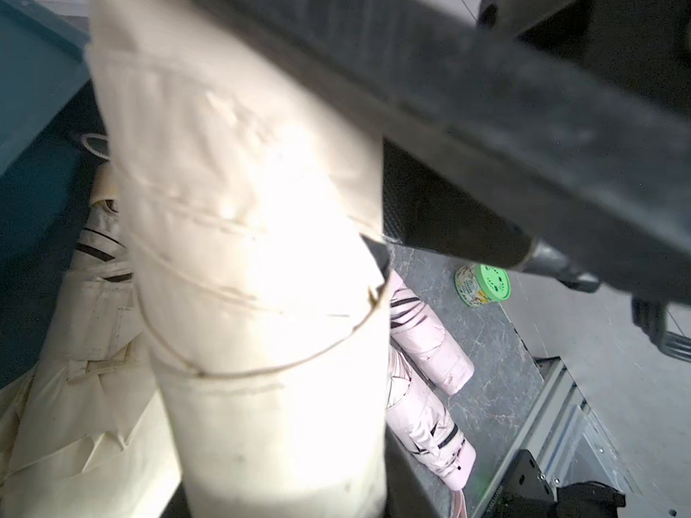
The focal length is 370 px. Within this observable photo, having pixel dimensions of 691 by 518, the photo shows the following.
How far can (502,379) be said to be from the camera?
2.015 feet

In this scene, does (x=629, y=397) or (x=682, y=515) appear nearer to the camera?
(x=682, y=515)

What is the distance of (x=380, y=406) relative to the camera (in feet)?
0.21

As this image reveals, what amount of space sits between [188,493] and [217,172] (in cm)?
4.9

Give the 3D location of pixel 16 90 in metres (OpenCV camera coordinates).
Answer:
(-0.126, -0.060, 0.121)

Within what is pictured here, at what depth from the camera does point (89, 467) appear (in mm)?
121

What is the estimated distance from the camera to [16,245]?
0.531 ft

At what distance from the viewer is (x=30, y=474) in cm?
11.9

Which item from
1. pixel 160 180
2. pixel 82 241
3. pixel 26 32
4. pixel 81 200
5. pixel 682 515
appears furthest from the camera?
pixel 682 515

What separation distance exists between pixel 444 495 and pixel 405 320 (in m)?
0.19

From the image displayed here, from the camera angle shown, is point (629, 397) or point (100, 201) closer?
point (100, 201)

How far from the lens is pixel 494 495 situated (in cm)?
50.7

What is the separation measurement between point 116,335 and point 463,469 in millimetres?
437

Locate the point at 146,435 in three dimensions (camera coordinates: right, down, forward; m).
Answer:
(-0.074, 0.061, 0.130)

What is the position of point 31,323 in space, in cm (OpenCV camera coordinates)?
(-14.9, 2.9, 15.8)

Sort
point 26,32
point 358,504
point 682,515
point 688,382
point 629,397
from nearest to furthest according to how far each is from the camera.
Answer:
point 358,504 → point 26,32 → point 682,515 → point 688,382 → point 629,397

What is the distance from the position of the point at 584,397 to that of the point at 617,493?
37.6cm

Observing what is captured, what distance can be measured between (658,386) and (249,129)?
2.688 feet

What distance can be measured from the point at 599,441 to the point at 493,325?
276mm

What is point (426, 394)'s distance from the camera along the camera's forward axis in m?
0.45

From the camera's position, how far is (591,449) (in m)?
0.69

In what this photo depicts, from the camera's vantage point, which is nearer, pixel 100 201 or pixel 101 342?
pixel 101 342

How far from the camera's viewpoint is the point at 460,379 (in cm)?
50.0
